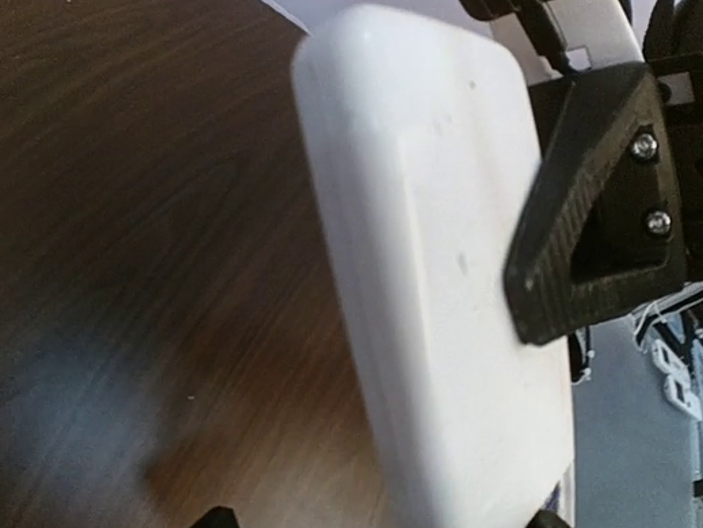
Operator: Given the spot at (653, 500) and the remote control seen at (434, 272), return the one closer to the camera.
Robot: remote control seen at (434, 272)
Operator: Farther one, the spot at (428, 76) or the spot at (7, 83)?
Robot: spot at (7, 83)
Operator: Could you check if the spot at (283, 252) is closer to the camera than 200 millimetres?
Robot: no
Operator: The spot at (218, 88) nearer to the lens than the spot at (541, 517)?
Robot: no
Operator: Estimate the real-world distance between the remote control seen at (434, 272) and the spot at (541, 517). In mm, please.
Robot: 63
